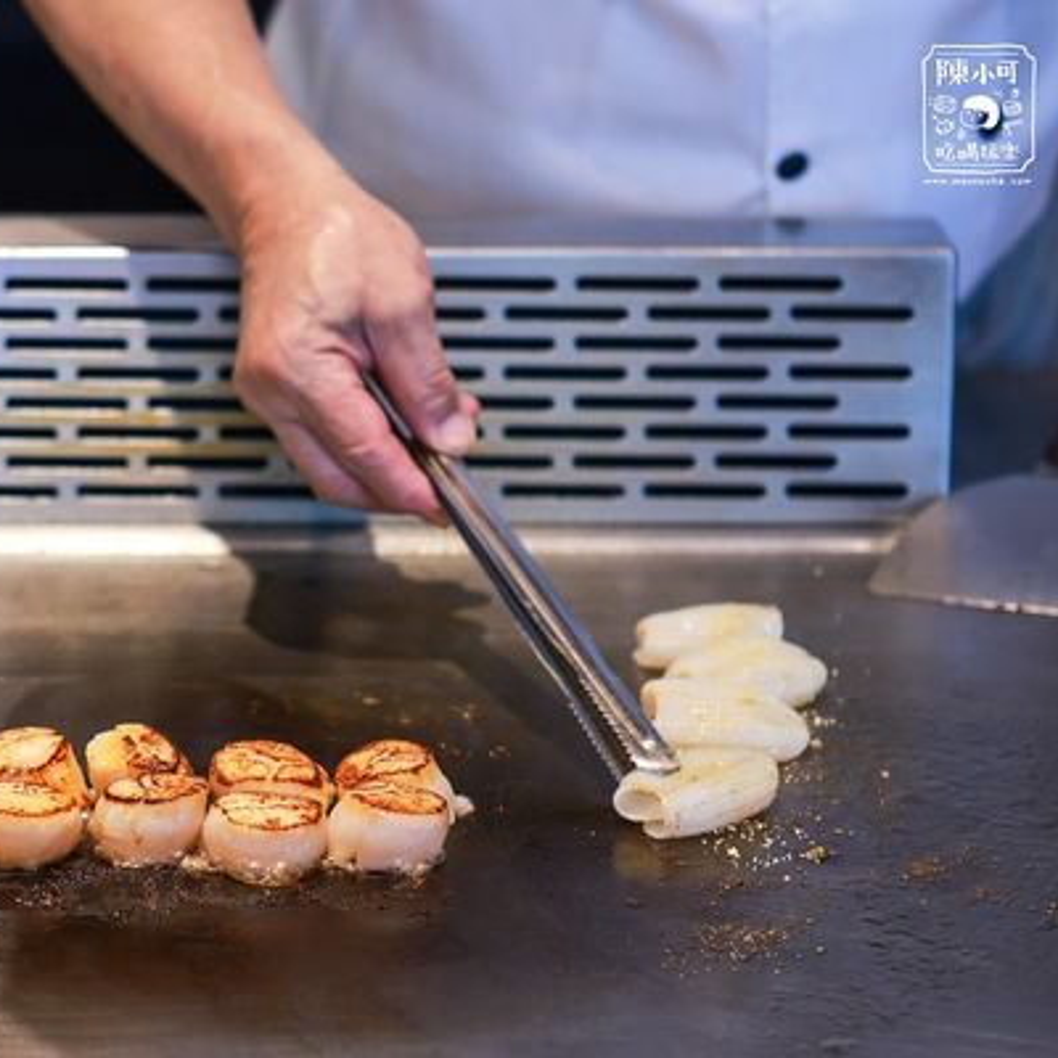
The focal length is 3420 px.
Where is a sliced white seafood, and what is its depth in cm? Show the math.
Position in the image: (699, 792)
Opposite edges: (614, 810), (776, 773)
Size in the image = √((776 − 614)² + (810 − 773)²) = 166 px
Actual size ≈ 5.5 cm
Depth = focal length × actual size / size in the image = 3420 × 5.5 / 166 = 113.3 cm
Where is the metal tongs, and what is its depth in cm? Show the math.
Position in the image: (540, 614)
Opposite edges: (376, 382), (662, 773)
Size in the image = √((662 − 376)² + (773 − 382)²) = 484 px
Actual size ≈ 16.9 cm
Depth = focal length × actual size / size in the image = 3420 × 16.9 / 484 = 119.4 cm
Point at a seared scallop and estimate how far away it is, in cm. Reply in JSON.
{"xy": [19, 826], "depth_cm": 109.6}
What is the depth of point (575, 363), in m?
1.378
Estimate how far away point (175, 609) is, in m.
1.325
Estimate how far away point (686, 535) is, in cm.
139.3
